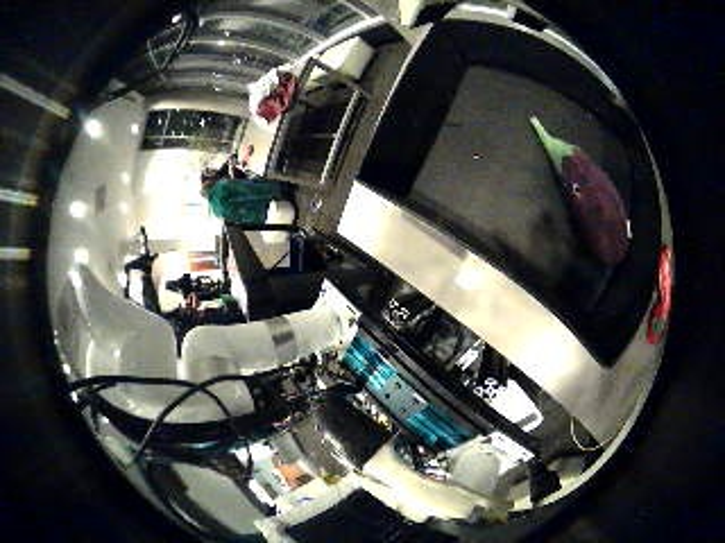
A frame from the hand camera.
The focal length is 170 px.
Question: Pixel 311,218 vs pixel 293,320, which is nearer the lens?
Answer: Pixel 293,320, by the look of it.

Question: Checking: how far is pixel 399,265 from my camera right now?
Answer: It's about 345 mm away.

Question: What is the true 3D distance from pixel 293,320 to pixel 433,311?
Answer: Around 512 mm, point to point.

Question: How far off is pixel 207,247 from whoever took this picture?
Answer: Close to 4190 mm.

